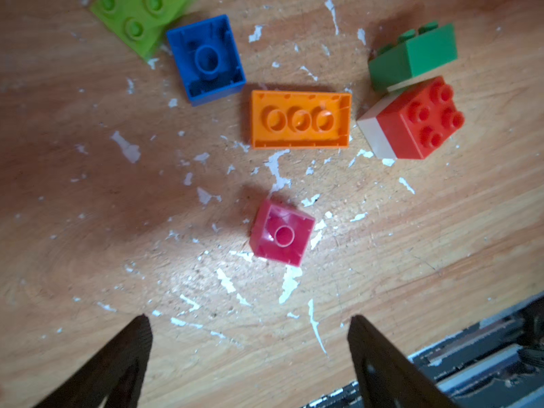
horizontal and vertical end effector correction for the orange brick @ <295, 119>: right: 0.030 m, up: 0.064 m
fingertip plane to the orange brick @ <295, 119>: 0.088 m
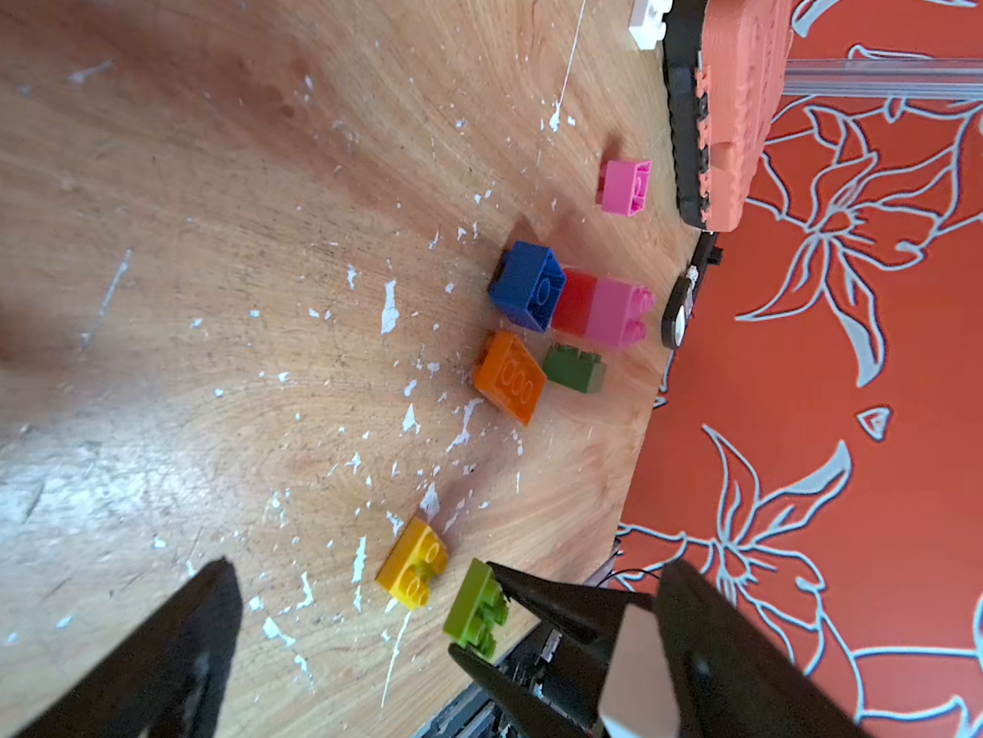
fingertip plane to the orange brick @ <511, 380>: 0.152 m
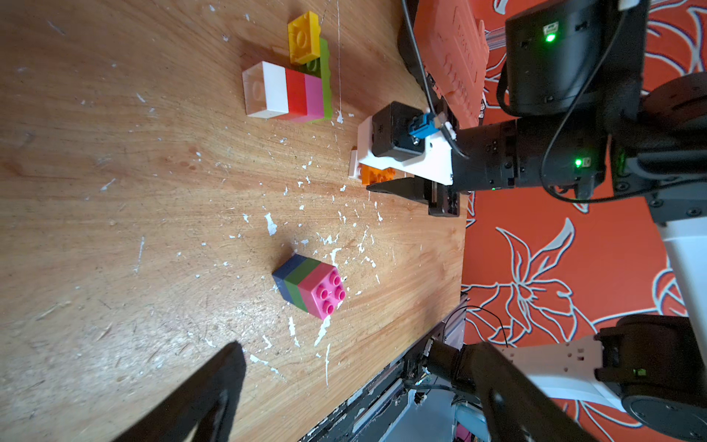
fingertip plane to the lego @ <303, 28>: 0.198 m
